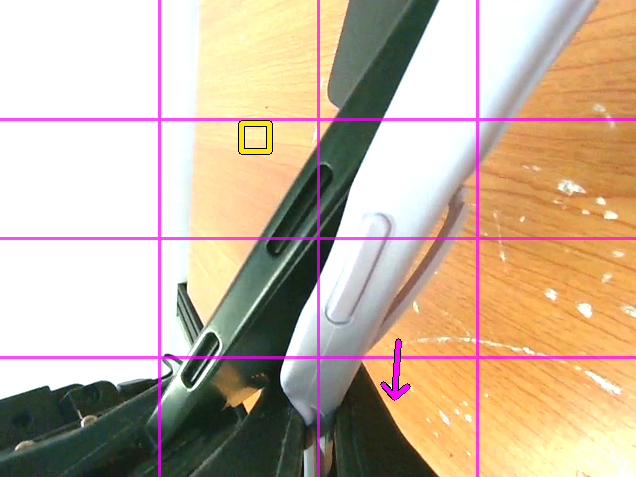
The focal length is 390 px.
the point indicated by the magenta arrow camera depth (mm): 226
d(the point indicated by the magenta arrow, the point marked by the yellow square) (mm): 286
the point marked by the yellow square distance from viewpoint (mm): 403
